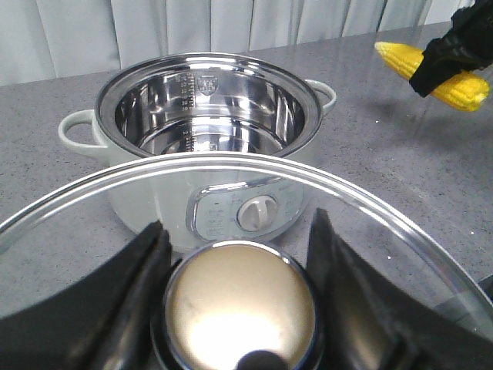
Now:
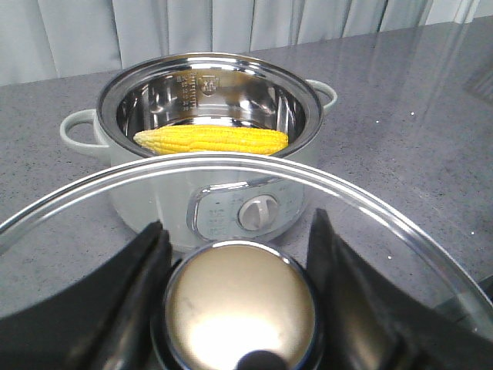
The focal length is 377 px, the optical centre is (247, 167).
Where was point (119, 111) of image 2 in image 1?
[118, 111]
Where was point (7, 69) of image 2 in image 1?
[5, 70]
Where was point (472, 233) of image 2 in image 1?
[472, 233]
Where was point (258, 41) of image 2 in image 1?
[257, 41]
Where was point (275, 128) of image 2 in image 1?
[274, 128]
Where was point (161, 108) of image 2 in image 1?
[160, 108]
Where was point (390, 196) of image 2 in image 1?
[390, 196]
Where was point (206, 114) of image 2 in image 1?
[205, 114]
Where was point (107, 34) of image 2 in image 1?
[106, 34]
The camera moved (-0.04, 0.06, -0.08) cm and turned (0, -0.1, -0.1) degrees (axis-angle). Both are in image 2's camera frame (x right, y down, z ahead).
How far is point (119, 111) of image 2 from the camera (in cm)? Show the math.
Match in image 1: (118, 111)
Lens distortion: small
With the camera's turn undone = (118, 111) rotated by (0, 0.1, 0.1) degrees = (119, 111)
Parallax in x = 119 - 119 = 0 px, too small to triangulate
Depth by eye: about 39.7 cm
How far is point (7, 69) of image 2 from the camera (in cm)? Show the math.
Match in image 1: (5, 70)
Lens distortion: small
With the camera's turn undone = (5, 70) rotated by (0, 0.1, 0.1) degrees = (6, 70)
Parallax in x = 6 - 7 = -1 px, too small to triangulate
Depth by eye: about 64.7 cm
